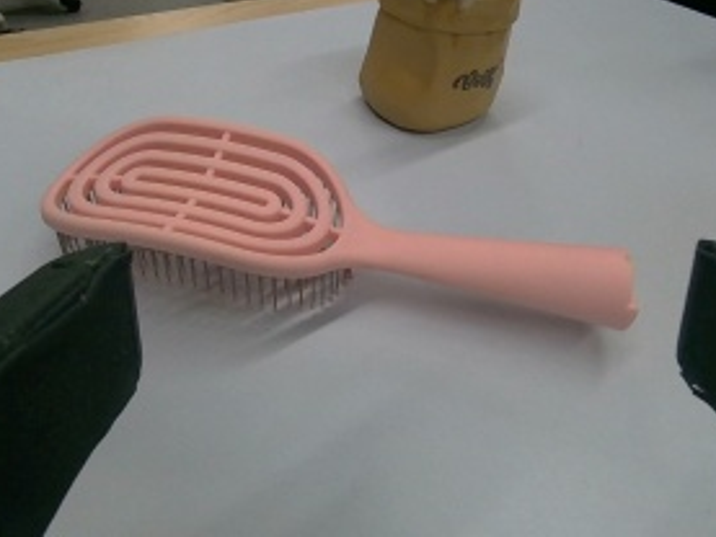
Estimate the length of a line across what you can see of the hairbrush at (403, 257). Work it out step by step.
Physical size ~ 21.9 cm
Opposite edges: (70, 165), (631, 320)
Size in the image = sqrt((631 - 70)**2 + (320 - 165)**2) = 582 px
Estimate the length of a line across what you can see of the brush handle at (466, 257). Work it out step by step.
Physical size ~ 9.9 cm
Opposite edges: (358, 236), (632, 291)
Size in the image = sqrt((632 - 358)**2 + (291 - 236)**2) = 279 px
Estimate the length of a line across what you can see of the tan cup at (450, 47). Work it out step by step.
Physical size ~ 7.4 cm
Opposite edges: (374, 27), (502, 61)
Size in the image = sqrt((502 - 374)**2 + (61 - 27)**2) = 132 px
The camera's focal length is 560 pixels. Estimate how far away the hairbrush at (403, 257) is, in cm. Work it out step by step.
Distance from the camera = focal length * physical size / size in the image = 560 * 21.9 / 582 = 21.1 cm
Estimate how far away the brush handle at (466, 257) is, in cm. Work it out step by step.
Distance from the camera = focal length * physical size / size in the image = 560 * 9.9 / 279 = 19.9 cm
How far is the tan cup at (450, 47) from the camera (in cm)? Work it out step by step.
Distance from the camera = focal length * physical size / size in the image = 560 * 7.4 / 132 = 31.4 cm
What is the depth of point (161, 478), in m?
0.160
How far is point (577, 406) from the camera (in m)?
0.193
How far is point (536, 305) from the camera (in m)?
0.205
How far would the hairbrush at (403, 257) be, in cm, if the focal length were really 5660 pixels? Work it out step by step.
Distance from the camera = focal length * physical size / size in the image = 5660 * 21.9 / 582 = 213.0 cm
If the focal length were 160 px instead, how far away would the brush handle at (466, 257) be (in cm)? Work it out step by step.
Distance from the camera = focal length * physical size / size in the image = 160 * 9.9 / 279 = 5.7 cm
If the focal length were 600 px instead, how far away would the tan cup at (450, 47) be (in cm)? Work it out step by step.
Distance from the camera = focal length * physical size / size in the image = 600 * 7.4 / 132 = 33.6 cm
